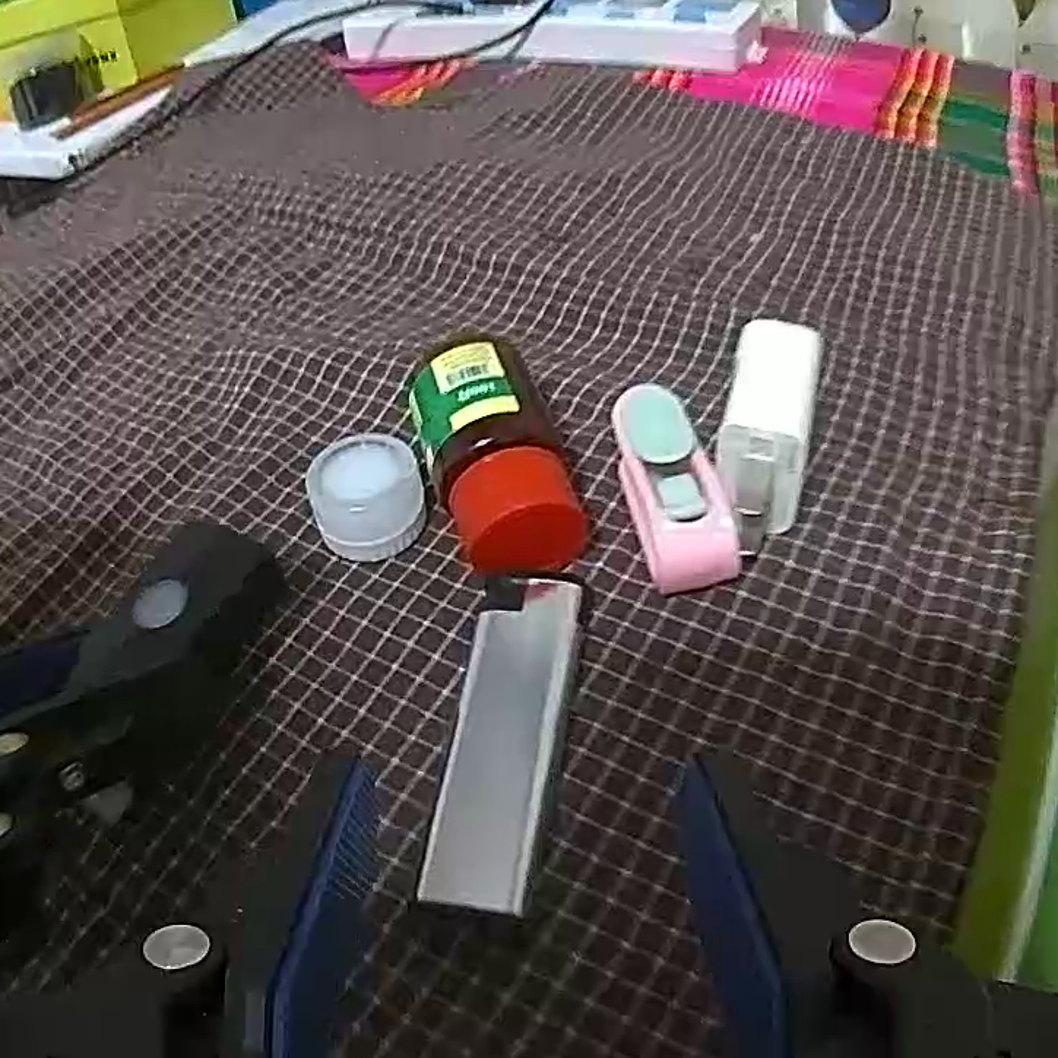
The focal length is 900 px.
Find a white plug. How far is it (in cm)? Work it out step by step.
Pixel: (769, 423)
Edges: (720, 426), (811, 444)
Apparent size = √((811 - 720)² + (444 - 426)²) = 93 px
True size ≈ 2.0 cm
Distance from the camera = focal length · true size / apparent size = 900 · 2.0 / 93 = 19.4 cm
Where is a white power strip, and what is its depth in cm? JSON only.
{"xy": [554, 31], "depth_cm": 44.8}
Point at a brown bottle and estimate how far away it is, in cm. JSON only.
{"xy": [488, 444], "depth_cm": 19.4}
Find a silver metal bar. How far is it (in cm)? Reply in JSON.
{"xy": [499, 754], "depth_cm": 16.6}
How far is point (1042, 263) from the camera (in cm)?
26.2
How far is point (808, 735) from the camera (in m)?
0.168
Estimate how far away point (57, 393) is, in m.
0.279
